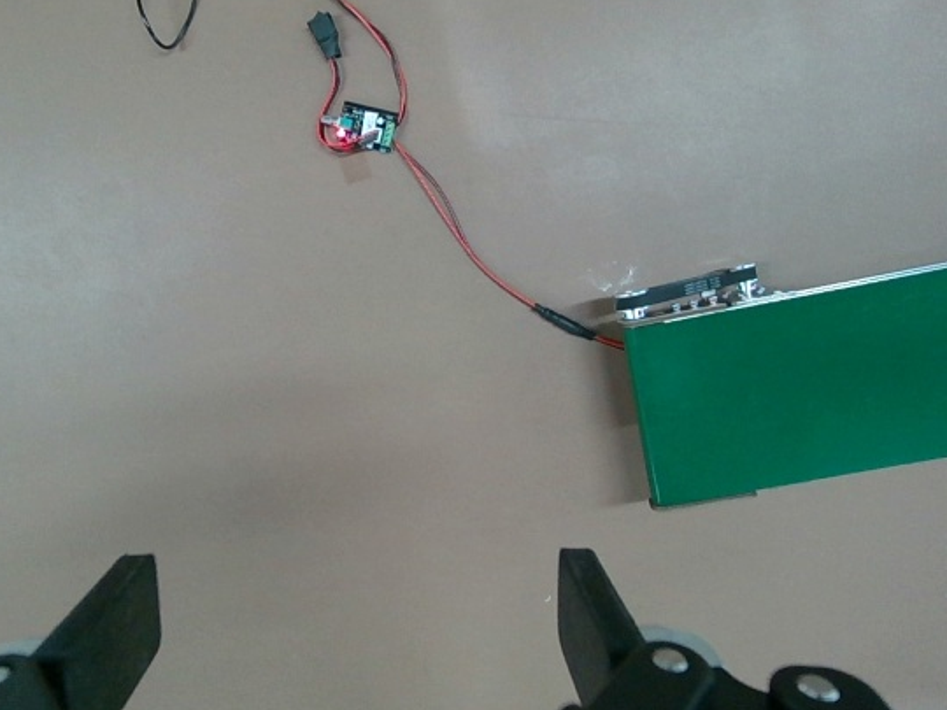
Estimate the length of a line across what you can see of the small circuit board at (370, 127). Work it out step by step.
Real size ≈ 4.9 cm
Edge pixels: (339, 121), (394, 133)
Size in the image = √((394 − 339)² + (133 − 121)²) = 56 px
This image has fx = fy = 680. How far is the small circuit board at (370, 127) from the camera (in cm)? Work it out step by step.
Distance from the camera = focal length × real size ÷ size in the image = 680 × 4.9 ÷ 56 = 59.5 cm
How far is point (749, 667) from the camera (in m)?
0.63
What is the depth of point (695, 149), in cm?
58.0
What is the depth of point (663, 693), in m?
0.10
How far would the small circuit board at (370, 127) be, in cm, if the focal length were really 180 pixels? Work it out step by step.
Distance from the camera = focal length × real size ÷ size in the image = 180 × 4.9 ÷ 56 = 15.8 cm
